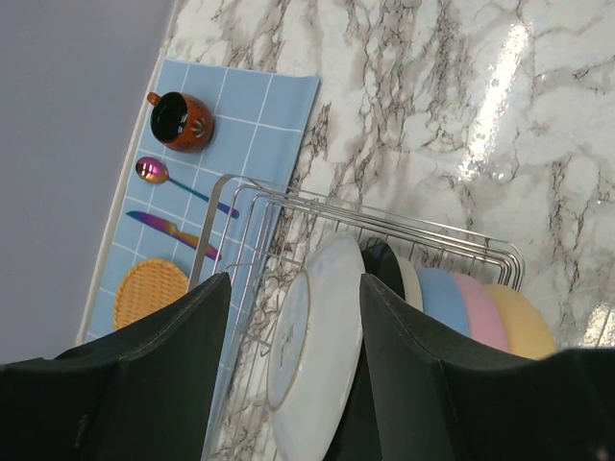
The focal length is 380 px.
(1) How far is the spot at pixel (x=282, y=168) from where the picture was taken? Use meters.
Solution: about 0.493 m
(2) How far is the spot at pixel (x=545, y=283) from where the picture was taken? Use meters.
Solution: about 0.359 m
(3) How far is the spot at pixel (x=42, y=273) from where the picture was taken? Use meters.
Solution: about 0.602 m
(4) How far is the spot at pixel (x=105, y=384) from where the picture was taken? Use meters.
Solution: about 0.060 m
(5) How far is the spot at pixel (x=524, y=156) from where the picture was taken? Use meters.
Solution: about 0.374 m
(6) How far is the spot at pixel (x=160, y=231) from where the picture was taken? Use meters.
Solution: about 0.593 m
